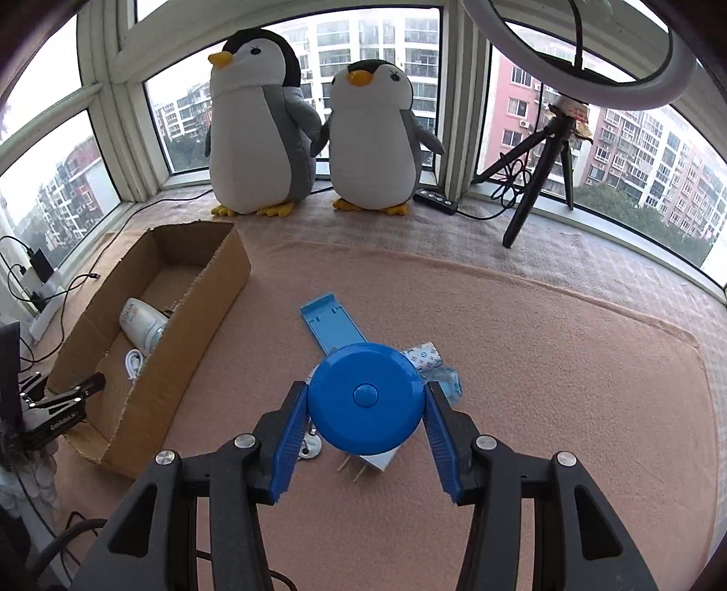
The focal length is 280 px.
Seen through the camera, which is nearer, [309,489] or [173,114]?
[309,489]

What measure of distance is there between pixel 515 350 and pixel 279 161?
36.1 centimetres

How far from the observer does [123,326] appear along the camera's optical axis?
231 millimetres

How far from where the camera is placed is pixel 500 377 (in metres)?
0.213

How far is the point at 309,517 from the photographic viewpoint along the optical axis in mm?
153

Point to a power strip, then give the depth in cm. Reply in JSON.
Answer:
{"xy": [434, 200], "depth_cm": 37.1}

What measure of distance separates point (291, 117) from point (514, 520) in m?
0.421

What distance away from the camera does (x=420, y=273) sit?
289 millimetres

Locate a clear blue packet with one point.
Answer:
(443, 380)

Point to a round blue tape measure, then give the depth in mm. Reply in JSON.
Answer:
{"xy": [366, 398], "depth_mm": 105}

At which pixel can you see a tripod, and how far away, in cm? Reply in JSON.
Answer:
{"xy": [541, 168], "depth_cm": 25.6}

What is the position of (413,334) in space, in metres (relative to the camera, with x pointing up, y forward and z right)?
(-0.017, 0.243, 0.043)

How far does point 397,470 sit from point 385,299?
0.156 meters

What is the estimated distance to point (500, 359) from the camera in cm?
22.3

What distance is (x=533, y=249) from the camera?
1.052 feet

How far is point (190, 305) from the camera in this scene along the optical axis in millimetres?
200

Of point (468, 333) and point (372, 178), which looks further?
point (372, 178)

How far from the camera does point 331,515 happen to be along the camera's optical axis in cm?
15.5

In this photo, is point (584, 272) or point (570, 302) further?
point (584, 272)

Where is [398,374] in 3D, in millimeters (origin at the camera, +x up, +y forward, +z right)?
(-23, 109, 13)

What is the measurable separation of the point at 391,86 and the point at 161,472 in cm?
36.3

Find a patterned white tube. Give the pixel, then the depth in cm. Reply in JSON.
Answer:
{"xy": [425, 357], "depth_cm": 21.8}

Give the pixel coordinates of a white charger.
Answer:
(385, 459)
